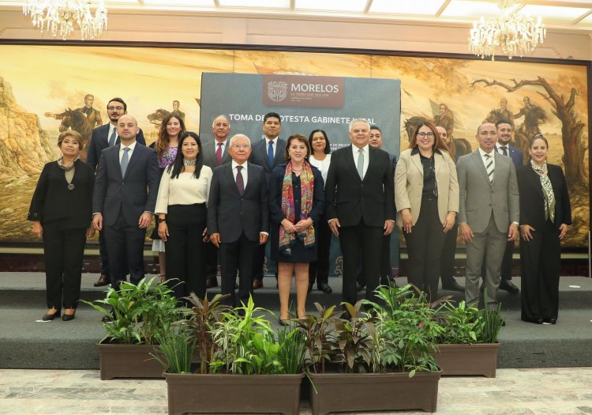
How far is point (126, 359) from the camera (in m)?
3.254
